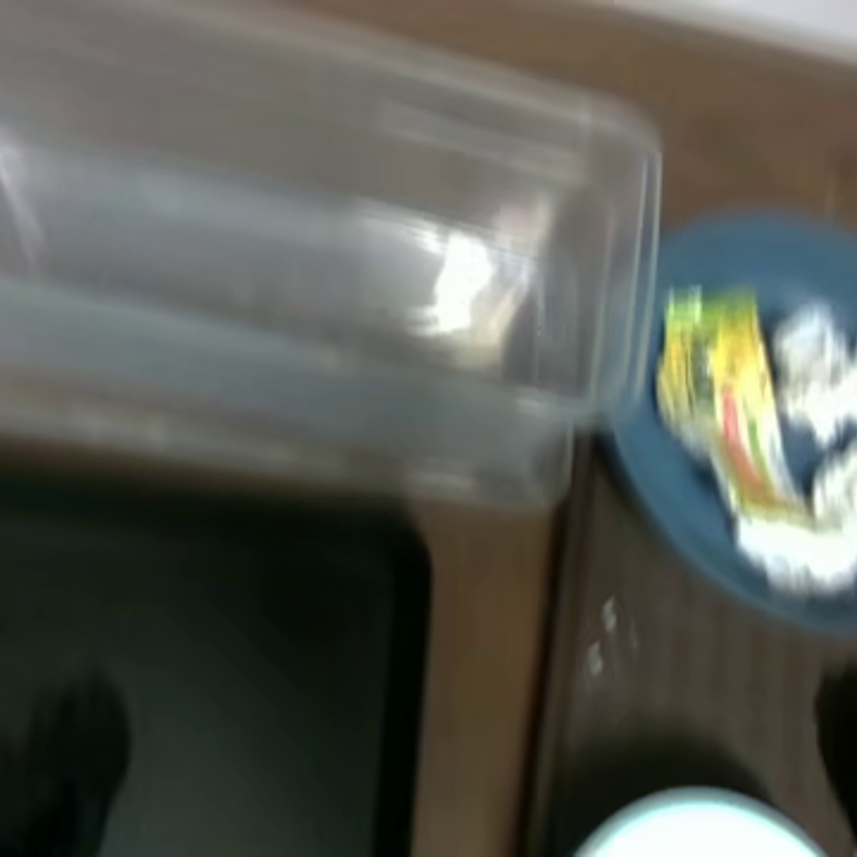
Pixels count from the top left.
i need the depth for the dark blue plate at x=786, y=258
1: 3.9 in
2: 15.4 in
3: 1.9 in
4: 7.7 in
2
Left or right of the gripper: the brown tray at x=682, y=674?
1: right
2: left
1
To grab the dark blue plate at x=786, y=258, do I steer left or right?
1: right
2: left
1
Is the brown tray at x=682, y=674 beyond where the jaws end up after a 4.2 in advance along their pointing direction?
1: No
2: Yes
2
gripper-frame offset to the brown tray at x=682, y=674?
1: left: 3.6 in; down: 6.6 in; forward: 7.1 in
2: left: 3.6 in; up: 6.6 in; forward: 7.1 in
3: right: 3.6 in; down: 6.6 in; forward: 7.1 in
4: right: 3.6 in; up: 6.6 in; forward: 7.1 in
3
